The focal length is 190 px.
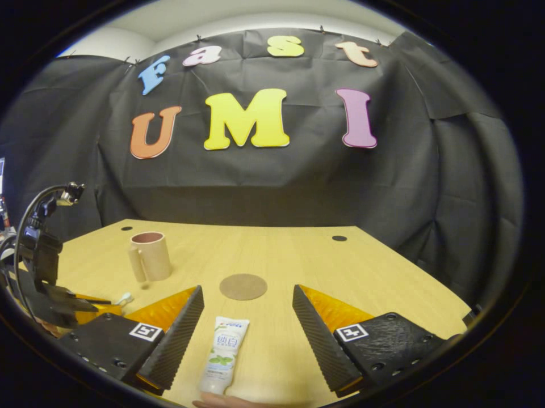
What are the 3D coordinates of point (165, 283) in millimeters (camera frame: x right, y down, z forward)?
(-215, 186, 294)

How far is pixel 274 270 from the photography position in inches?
15.25

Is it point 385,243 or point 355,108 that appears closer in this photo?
point 355,108

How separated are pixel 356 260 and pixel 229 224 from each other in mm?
515

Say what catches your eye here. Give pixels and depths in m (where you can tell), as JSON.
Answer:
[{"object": "bent stalk", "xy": [17, 249]}, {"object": "coaster", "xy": [243, 287], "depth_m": 0.317}, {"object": "cup", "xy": [150, 256], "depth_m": 0.291}, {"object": "toothpaste tube", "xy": [222, 352]}]

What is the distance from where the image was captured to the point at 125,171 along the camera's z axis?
0.730 metres

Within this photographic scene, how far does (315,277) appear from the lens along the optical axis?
35.9 centimetres

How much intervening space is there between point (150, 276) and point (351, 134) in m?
0.802

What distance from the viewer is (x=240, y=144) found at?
2.289ft

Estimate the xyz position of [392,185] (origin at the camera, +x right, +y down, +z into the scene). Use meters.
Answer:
(0.499, -0.088, 0.633)

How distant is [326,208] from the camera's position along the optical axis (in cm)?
70.3

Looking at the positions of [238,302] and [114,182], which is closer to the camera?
[238,302]

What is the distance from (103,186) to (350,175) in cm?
130.2

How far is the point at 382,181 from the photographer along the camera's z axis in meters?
0.638

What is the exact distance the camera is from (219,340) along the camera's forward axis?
16.4 centimetres

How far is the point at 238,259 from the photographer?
1.412 feet

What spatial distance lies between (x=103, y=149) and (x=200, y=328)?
124.2cm

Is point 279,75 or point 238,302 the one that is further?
point 279,75
